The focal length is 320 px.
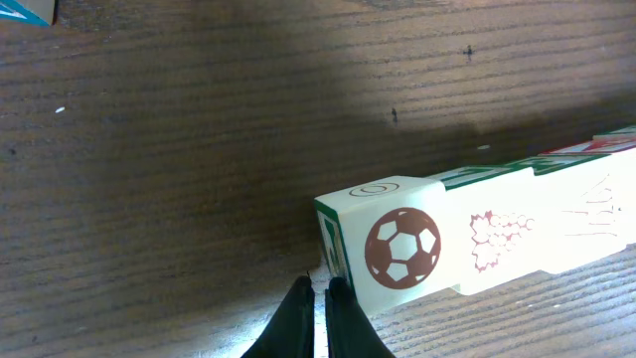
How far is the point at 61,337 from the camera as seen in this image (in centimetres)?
9.3

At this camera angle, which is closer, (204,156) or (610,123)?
(204,156)

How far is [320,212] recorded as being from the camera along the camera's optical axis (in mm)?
102

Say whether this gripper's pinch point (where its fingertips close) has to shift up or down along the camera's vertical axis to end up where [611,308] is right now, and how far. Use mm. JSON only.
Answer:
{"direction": "down", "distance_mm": 24}

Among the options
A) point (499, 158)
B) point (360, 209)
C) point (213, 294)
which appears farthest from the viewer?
point (499, 158)

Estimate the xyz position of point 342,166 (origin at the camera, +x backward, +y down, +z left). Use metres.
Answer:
(-0.109, -0.004, -0.007)

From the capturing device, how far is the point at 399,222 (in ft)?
0.274

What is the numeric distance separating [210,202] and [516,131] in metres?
0.116

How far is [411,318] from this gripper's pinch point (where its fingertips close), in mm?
46

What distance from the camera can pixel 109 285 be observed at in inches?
3.73

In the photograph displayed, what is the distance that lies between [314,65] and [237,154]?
0.038 metres

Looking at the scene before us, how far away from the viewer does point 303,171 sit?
0.106 m

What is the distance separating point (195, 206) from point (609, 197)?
0.128 m

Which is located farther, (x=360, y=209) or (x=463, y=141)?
(x=463, y=141)

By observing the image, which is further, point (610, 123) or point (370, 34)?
point (610, 123)

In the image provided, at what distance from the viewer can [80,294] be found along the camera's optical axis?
9.3 centimetres

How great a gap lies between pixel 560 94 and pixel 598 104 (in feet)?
0.067

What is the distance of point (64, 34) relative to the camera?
89mm

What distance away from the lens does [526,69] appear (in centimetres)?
12.5

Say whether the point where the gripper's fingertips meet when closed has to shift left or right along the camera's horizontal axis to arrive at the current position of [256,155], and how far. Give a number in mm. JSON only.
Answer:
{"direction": "left", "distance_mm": 19}

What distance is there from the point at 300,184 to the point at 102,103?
2.46 inches

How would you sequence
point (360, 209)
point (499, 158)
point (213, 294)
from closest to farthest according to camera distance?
point (360, 209) → point (213, 294) → point (499, 158)

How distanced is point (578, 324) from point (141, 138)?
0.610 ft

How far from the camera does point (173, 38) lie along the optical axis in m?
0.095

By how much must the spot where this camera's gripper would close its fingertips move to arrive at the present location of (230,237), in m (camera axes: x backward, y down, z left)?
(-0.007, -0.016, 0.028)

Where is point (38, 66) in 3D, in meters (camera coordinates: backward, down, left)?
(-0.088, -0.031, 0.078)

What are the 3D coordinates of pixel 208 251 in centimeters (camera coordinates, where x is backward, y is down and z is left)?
(-10.1, 2.2, 3.5)
